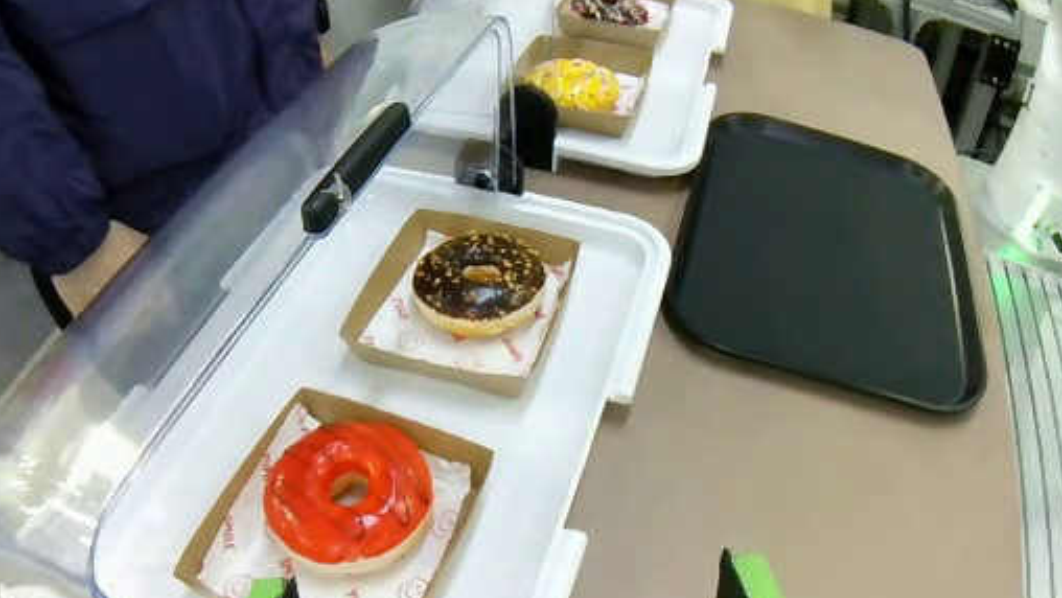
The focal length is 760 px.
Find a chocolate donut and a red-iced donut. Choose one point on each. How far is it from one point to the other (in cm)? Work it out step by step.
Chocolate donut: at (481, 281), depth: about 53.7 cm
Red-iced donut: at (356, 538), depth: about 39.7 cm
Offset in the image plane: about 16.8 cm
Depth offset = 53.7 - 39.7 = 14.0 cm
Total distance = sqrt(offset in the image plane^2 + depth offset^2) = sqrt(16.8^2 + 14.0^2) = 21.9 cm
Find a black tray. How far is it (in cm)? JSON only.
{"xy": [820, 260], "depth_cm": 58.4}
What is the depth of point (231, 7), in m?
0.609
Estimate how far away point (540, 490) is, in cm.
44.8
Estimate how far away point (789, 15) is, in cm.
93.1
